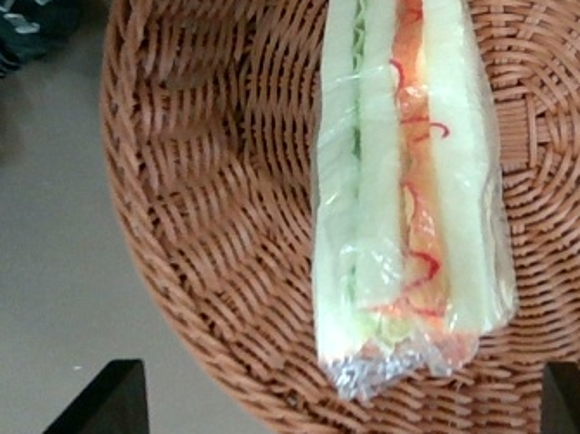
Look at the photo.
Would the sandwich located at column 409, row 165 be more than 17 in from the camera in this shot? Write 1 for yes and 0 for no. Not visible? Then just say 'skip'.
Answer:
0
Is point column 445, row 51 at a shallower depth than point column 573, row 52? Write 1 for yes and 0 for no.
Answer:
1
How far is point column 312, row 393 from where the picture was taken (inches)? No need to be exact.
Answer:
12 in.
